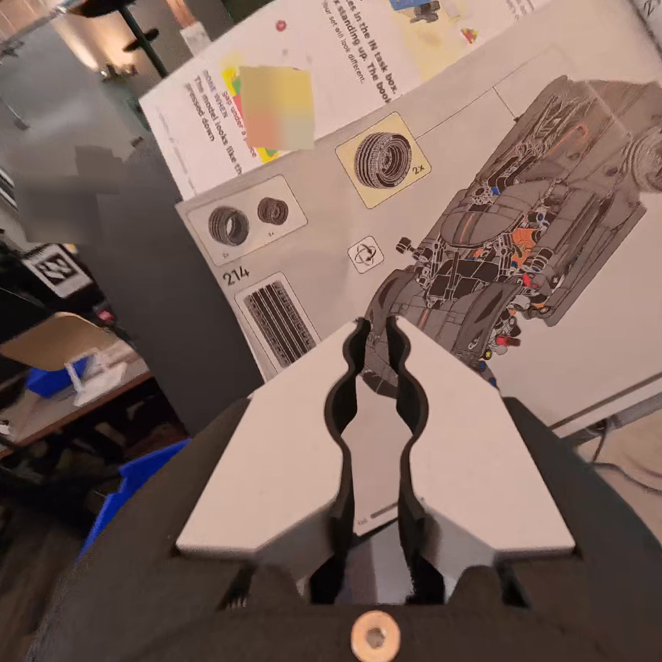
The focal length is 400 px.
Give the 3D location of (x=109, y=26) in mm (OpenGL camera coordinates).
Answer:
(-2470, 3447, -5208)

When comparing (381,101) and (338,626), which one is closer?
(338,626)

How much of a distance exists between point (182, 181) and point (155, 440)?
2201 millimetres

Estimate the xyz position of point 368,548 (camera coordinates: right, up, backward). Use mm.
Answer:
(37, -209, -362)

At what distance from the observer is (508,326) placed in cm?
18.4

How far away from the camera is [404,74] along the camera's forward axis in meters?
0.234

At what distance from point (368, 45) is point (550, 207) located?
143 mm

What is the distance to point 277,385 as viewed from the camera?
101mm

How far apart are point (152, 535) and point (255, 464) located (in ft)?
0.066

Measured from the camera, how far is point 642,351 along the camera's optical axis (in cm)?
16.1

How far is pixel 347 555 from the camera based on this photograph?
0.363m

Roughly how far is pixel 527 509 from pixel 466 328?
13.7 centimetres

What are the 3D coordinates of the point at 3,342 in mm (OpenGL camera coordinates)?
(-1264, -57, -1728)

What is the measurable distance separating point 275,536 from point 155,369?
0.758 feet

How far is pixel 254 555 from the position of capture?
6.2 cm

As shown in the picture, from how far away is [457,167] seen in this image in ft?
0.678

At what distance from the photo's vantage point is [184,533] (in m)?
0.066

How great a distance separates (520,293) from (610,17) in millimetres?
147

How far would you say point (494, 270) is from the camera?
0.631 feet
